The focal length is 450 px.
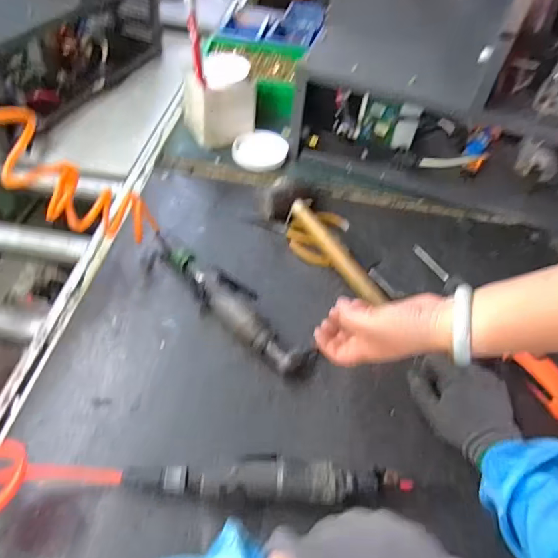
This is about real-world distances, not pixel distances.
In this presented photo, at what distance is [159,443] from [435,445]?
31.6cm

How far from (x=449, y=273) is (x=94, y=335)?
19.96 inches

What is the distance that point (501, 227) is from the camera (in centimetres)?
78.1

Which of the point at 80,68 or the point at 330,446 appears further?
the point at 80,68

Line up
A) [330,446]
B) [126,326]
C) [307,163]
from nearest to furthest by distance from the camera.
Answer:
[330,446] → [126,326] → [307,163]

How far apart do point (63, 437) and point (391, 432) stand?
369 mm

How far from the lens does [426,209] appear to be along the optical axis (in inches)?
30.67

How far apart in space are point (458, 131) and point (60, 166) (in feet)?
2.064

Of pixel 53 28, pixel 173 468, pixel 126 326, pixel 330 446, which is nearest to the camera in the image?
pixel 173 468

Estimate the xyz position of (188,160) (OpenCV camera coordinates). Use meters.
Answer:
(-0.165, -0.216, 0.815)

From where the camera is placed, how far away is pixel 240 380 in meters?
0.553

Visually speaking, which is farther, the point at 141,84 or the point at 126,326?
the point at 141,84

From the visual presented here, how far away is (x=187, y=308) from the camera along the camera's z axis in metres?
0.612

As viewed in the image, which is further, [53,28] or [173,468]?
[53,28]

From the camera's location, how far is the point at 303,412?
53.1 centimetres

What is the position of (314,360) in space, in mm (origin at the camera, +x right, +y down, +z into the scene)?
(46, 104, 575)

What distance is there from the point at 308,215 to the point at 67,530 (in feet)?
1.621

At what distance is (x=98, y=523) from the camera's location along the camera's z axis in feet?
1.455

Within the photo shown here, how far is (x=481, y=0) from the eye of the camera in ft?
2.240

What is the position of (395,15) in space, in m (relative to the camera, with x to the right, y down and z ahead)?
(0.189, -0.428, 0.722)

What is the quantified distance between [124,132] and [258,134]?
1.028ft

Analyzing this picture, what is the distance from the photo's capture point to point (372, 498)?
45.1 cm

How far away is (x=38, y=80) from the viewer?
84.7 cm
